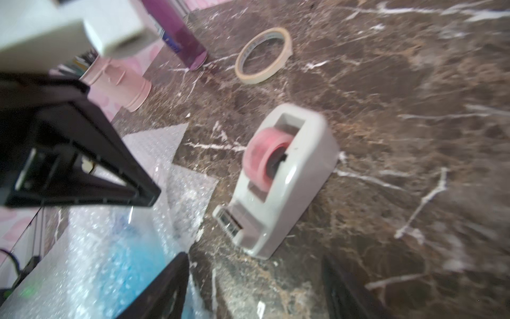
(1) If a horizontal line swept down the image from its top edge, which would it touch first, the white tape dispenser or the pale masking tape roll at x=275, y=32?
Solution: The pale masking tape roll.
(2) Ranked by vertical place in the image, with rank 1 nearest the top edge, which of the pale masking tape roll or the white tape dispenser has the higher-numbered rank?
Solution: The white tape dispenser.
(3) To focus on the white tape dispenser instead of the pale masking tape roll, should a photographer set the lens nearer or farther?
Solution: Nearer.
